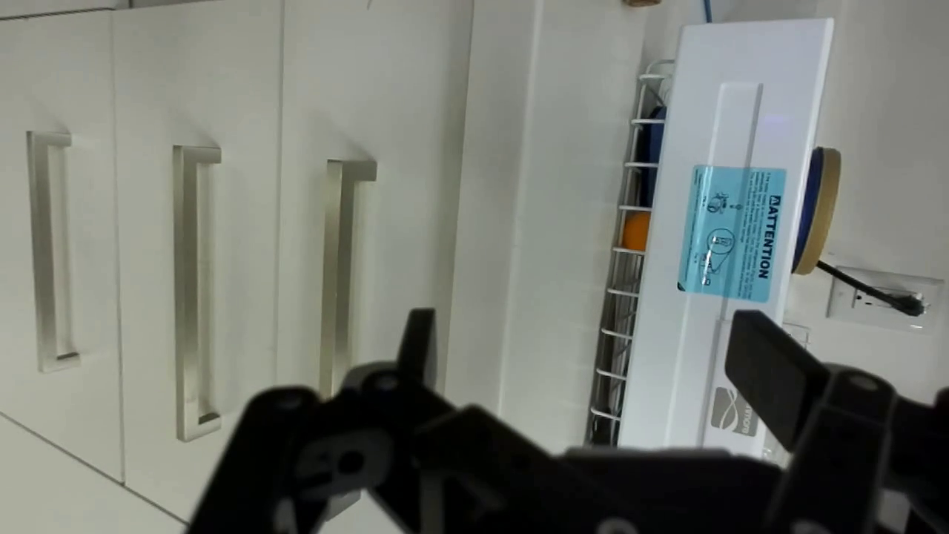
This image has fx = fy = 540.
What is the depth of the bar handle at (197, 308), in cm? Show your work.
True size ≈ 23.4 cm
Opposite edges: (197, 147), (197, 437)
Size in the image = 437 - 147 = 290 px
Depth = focal length * true size / size in the image = 540 * 23.4 / 290 = 43.6 cm
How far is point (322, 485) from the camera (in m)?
0.11
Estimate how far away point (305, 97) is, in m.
0.37
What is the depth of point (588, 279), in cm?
41.0
